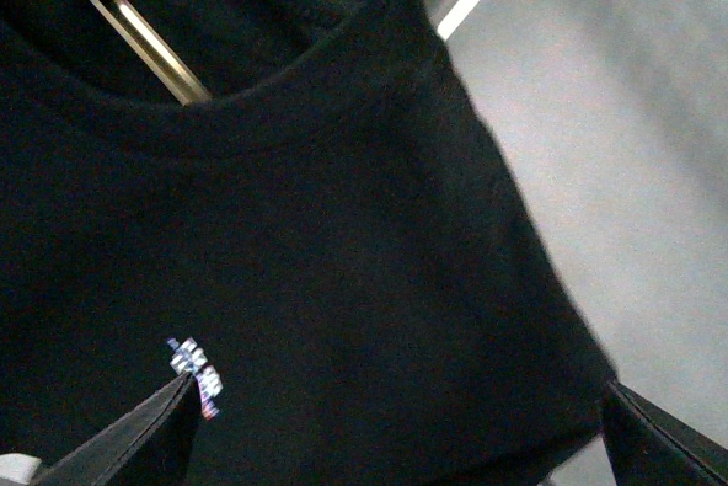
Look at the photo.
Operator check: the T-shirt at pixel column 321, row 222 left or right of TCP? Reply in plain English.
Relative to the gripper, the T-shirt is on the left.
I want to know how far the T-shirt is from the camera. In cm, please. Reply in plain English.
From the viewpoint of this photo, the T-shirt is 14.9cm away.
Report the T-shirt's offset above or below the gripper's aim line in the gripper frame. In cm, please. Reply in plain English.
Seen from the wrist camera, the T-shirt sits off the gripper axis vertically, at 1.3cm up.
